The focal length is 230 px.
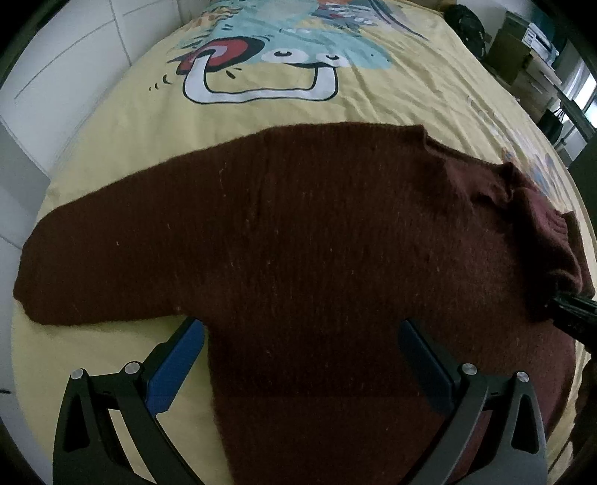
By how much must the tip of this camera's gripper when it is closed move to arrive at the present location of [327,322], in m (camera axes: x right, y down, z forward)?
(0.018, 0.013, 0.021)

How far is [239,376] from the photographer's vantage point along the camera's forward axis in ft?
0.450

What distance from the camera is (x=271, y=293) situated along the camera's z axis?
156 millimetres

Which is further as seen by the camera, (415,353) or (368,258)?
(368,258)

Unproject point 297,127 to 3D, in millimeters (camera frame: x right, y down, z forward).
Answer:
(-2, -121, 204)

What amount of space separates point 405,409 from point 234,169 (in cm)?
24.2

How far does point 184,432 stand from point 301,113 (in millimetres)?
343

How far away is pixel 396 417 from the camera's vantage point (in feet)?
0.425

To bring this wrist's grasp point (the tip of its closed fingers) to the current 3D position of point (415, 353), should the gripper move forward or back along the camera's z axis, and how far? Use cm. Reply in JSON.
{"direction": "back", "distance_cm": 4.4}

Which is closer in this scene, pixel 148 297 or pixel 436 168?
pixel 148 297

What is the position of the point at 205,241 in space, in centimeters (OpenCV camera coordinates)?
(-7.2, -0.8, 16.7)

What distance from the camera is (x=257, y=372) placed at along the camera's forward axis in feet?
0.455

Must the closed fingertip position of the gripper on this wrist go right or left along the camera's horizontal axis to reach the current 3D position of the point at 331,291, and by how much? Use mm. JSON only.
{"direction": "right", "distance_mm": 22}

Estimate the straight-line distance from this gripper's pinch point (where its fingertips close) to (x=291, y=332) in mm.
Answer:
26

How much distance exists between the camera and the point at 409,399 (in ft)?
0.439

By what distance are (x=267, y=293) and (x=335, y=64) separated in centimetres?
38.4

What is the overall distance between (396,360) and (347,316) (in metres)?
0.051

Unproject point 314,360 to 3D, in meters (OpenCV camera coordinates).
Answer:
(0.009, 0.073, 0.143)

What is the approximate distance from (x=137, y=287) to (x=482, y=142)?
18.80 inches

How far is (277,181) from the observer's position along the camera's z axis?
0.184 meters

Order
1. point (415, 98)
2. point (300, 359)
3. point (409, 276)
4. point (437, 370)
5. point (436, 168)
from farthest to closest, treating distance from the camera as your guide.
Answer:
1. point (415, 98)
2. point (436, 168)
3. point (409, 276)
4. point (300, 359)
5. point (437, 370)

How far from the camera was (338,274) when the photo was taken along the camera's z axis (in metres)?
0.162

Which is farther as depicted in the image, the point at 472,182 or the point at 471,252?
the point at 472,182

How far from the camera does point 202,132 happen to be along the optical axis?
0.740 feet

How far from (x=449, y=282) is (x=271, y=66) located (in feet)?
1.280

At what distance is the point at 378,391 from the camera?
0.137m

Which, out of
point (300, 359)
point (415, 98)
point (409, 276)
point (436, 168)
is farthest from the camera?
point (415, 98)
